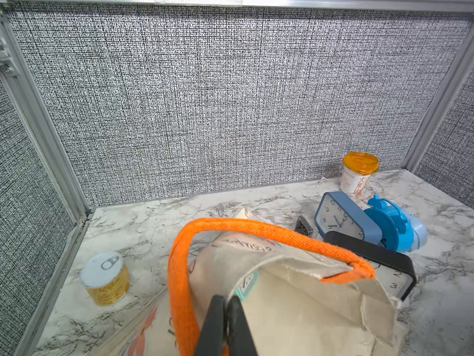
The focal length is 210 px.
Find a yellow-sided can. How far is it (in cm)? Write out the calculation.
Position in the image: (105, 274)
Edges: (93, 256), (119, 298)
Apparent size = sqrt((119 - 93)^2 + (298 - 256)^2) = 49 px
Actual size: about 9.0 cm
Distance from the camera = focal length * actual size / apparent size = 210 * 9.0 / 49 = 38.6 cm
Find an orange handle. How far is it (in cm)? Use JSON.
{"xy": [276, 234], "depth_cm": 17.1}
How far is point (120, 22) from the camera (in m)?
0.448
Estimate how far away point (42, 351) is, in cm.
34.2
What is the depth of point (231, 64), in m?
0.537
